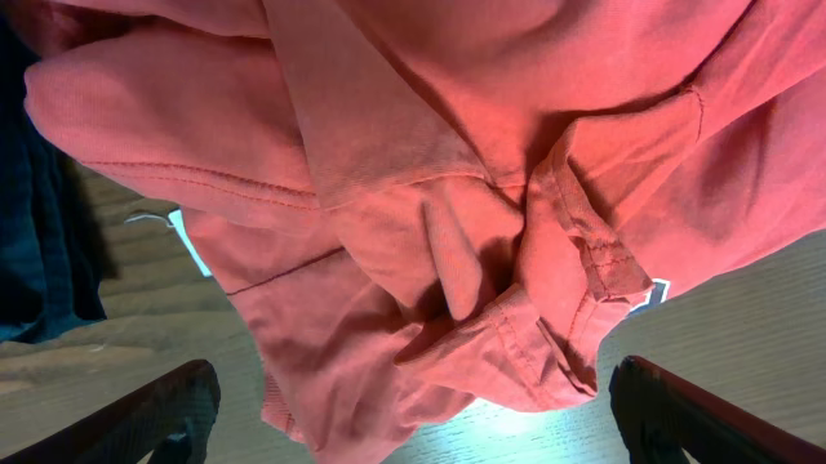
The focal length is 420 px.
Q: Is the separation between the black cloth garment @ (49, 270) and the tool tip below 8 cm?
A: No.
